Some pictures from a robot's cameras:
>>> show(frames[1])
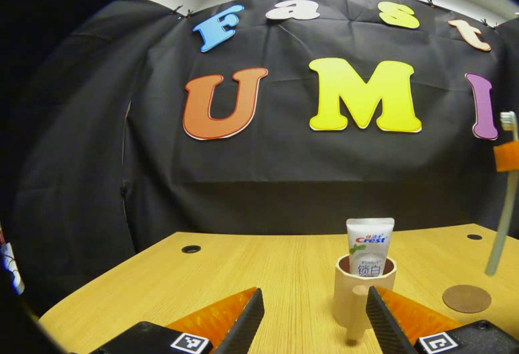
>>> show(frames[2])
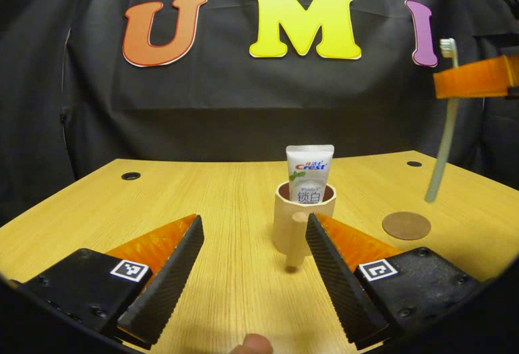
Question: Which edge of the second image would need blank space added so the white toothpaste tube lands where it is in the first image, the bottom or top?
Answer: top

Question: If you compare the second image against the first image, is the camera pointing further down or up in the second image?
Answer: down

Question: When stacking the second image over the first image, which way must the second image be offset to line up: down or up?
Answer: down

